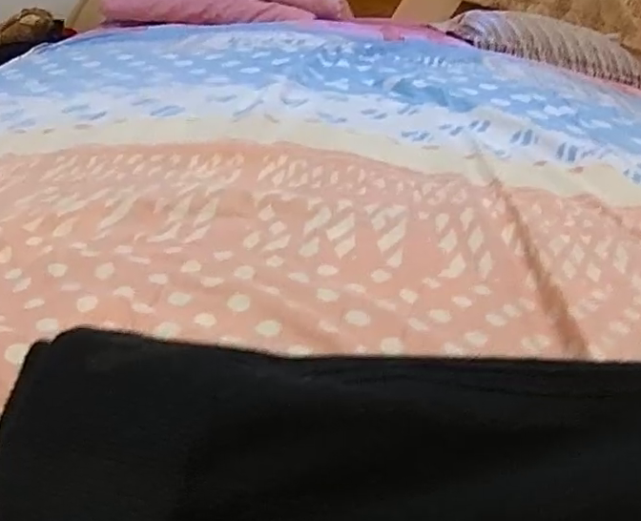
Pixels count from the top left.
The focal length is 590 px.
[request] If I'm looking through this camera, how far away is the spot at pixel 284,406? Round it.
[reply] Depth: 14 cm.
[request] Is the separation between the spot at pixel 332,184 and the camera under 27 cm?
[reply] No
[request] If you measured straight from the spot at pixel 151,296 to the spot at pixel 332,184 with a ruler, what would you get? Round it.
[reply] Around 16 cm.
